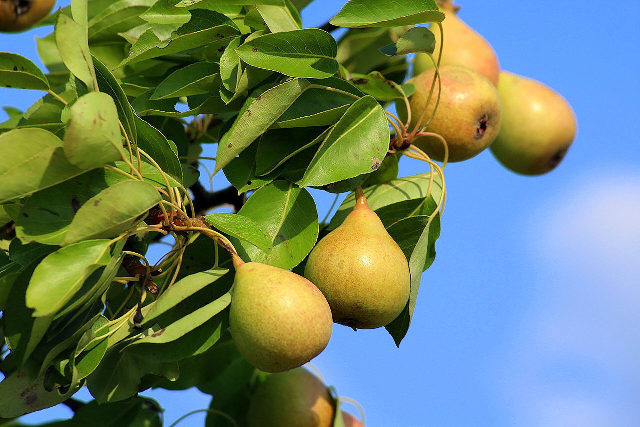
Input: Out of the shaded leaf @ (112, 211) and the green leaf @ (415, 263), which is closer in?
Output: the shaded leaf
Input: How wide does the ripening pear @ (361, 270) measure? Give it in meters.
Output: 0.058 m
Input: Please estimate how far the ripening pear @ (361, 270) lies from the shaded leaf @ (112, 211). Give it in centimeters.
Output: 15.0 cm
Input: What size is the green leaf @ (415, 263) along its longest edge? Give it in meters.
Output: 0.085 m
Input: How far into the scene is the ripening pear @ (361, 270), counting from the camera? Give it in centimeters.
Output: 59.8 cm
